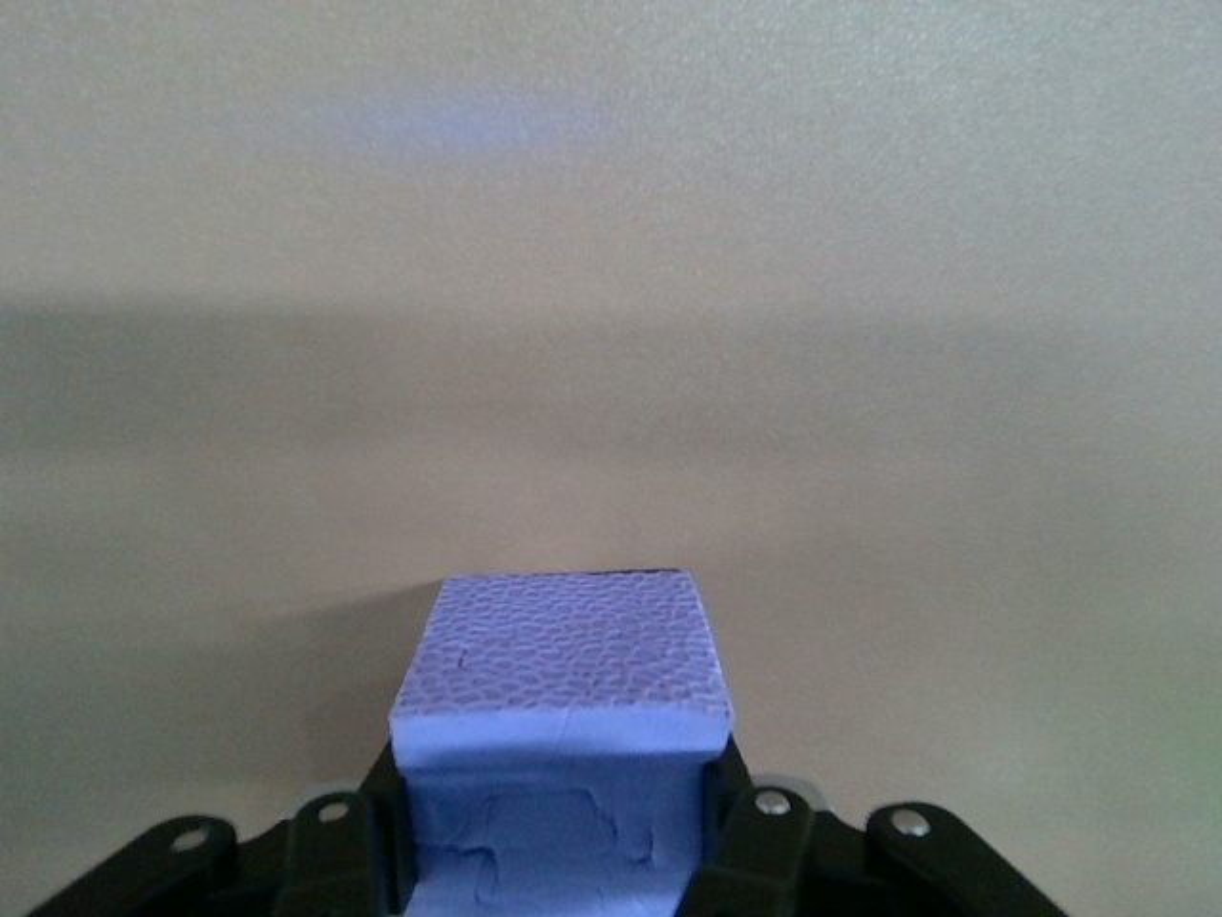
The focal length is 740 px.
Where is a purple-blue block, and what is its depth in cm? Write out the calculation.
Location: (562, 711)
Edge pixels: (392, 744), (724, 744)
Size in pixels = 724 - 392 = 332 px
Real size ~ 5.5 cm
Depth = focal length * real size / size in pixels = 740 * 5.5 / 332 = 12.3 cm
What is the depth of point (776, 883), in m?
0.090
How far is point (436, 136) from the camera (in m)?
0.143
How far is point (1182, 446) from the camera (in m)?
0.189
